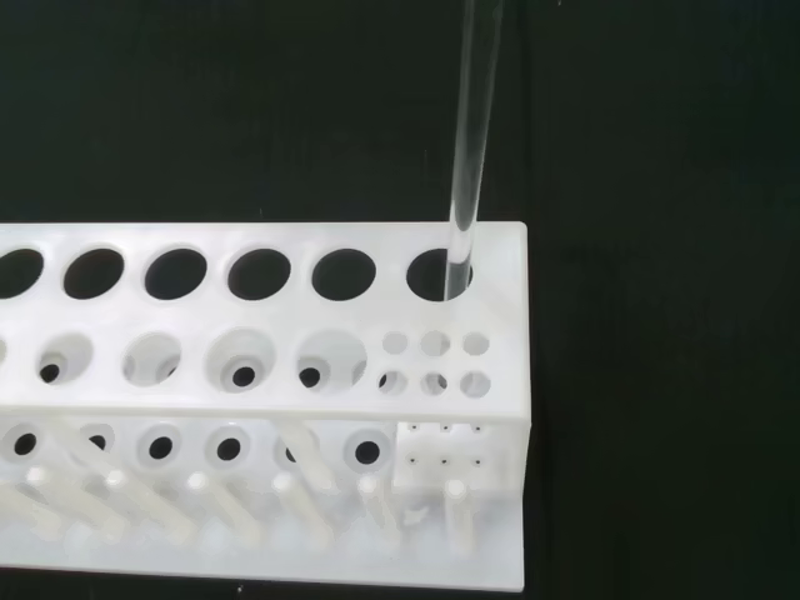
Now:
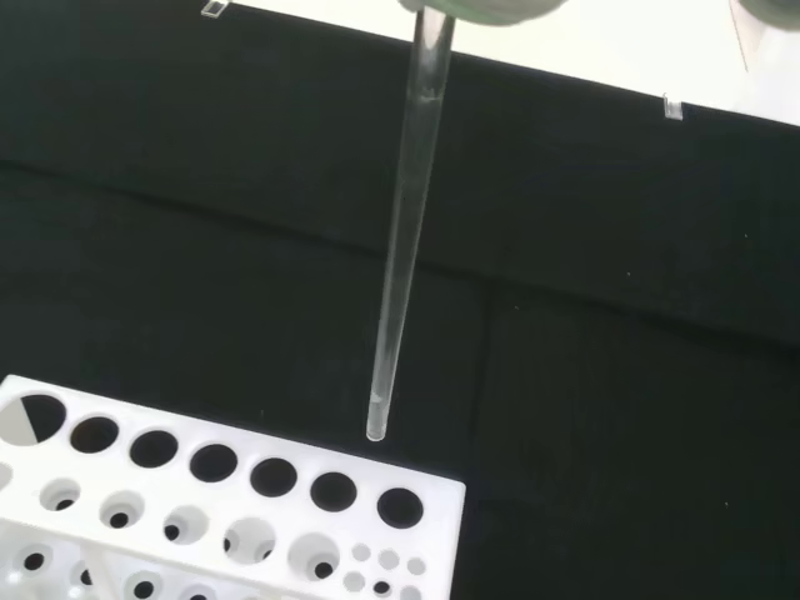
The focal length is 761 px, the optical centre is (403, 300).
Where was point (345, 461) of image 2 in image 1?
[355, 232]
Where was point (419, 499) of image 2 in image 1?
[463, 257]
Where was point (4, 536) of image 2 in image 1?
out of view
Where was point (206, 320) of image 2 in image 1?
[173, 120]
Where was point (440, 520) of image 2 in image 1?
[498, 277]
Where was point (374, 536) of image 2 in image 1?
[409, 318]
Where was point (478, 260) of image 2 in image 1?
out of view
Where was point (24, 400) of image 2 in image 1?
out of view
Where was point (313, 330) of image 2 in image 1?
[305, 100]
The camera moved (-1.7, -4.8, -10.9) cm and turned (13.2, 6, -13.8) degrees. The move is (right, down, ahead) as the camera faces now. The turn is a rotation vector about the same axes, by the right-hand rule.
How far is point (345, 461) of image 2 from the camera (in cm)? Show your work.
In image 1: (355, 232)
Lens distortion: small
Without the rotation = (355, 232) rotated by (-13.2, -6, 13.8) degrees = (271, 387)
Shift in x = 271 − 345 = -74 px
Pixels from centre = 271 − 403 = -132 px
Depth = (focal length × move right − pixels from centre × move ahead) / shift = (761 × (-1.7) − (-132) × (-10.9)) / (-74) = (-1293.7 − 1438.8) / (-74) = -2732.5 / (-74) = 36.9 cm
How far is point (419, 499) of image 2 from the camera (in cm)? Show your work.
In image 1: (463, 257)
Lens distortion: small
Without the rotation = (463, 257) rotated by (-13.2, -6, 13.8) degrees = (371, 438)
Shift in y = 438 − 499 = -61 px
Pixels from centre = 438 − 300 = 138 px
Depth = (focal length × move down − pixels from centre × move ahead) / shift = (761 × (-4.8) − 138 × (-10.9)) / (-61) = (-3652.8 − (-1504.2)) / (-61) = -2148.6 / (-61) = 35.2 cm
